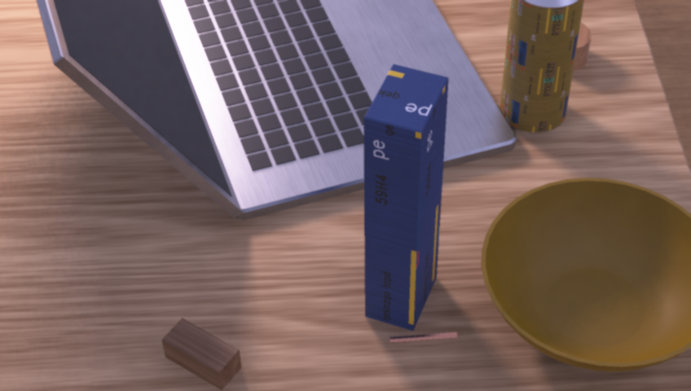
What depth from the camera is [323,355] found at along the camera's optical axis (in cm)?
85.5

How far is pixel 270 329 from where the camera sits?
0.871 metres

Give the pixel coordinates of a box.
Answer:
(403, 193)

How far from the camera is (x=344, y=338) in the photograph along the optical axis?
86.5cm

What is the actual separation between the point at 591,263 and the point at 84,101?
0.429m

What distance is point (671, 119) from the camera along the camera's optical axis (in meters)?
1.005

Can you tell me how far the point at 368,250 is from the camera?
2.696ft

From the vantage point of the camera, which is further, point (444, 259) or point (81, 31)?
point (444, 259)

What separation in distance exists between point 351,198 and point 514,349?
0.586 ft

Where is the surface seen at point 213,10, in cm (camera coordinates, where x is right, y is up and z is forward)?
(-11.4, 15.9, 108.6)

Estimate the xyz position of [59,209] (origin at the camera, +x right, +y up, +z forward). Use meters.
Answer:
(-0.216, -0.011, 0.950)

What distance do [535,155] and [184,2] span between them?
0.339 m

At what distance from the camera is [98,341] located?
2.841 ft

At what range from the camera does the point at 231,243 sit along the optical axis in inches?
36.40

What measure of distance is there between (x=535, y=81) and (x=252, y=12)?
0.885ft

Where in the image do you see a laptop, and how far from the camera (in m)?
(266, 86), 1.021 m

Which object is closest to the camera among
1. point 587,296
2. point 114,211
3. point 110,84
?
point 110,84

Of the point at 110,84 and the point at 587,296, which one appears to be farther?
the point at 587,296

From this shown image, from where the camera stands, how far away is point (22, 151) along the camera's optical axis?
0.992 meters
